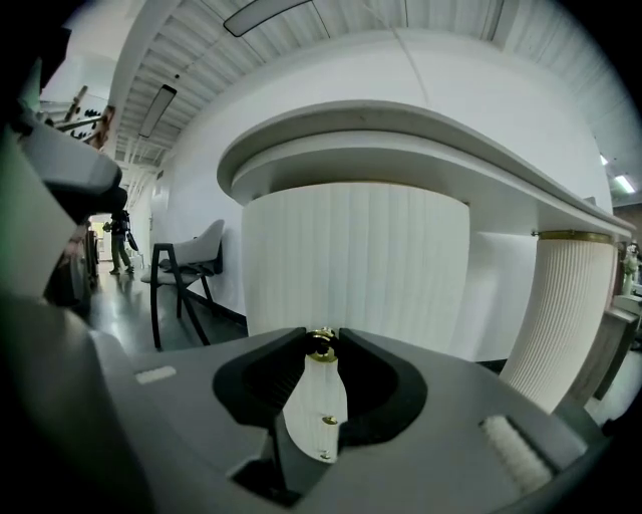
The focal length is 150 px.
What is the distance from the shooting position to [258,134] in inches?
4.21

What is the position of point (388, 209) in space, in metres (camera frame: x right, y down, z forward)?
(0.047, -0.034, 0.103)

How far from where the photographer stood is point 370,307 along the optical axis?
0.351 feet

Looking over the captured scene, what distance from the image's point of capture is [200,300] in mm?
1187

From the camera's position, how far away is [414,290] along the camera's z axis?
0.10 m

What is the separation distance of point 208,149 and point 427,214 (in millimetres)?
1804

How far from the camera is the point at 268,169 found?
0.414 ft

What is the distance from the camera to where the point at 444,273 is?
0.345 feet

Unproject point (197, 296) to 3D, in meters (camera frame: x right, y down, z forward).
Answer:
(-1.271, 0.411, 1.217)

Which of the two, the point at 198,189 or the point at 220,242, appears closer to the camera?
the point at 220,242

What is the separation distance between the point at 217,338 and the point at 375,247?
3.969 feet

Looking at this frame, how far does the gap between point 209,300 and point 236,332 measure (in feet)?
1.20

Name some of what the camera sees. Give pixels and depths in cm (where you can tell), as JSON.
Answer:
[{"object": "desk", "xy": [355, 261], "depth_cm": 10.7}, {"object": "chair", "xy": [186, 265]}, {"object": "knob", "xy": [321, 345]}]

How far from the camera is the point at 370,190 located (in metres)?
0.10

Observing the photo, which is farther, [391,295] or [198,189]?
[198,189]

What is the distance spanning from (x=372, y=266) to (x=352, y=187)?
0.06 m

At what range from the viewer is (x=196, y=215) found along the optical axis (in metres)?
1.11

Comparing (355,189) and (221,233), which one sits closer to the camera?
(355,189)
